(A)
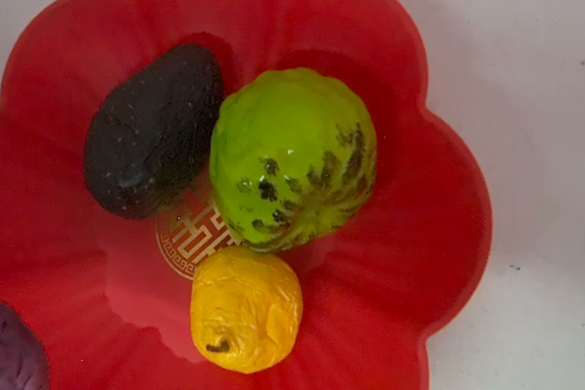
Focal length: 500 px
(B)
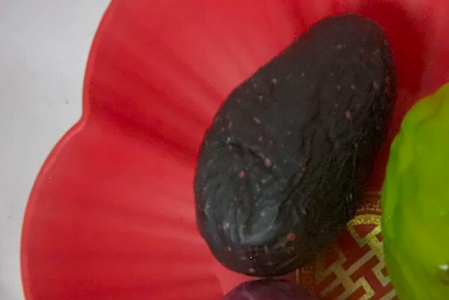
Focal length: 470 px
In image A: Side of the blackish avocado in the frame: left.
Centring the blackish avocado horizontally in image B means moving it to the left.
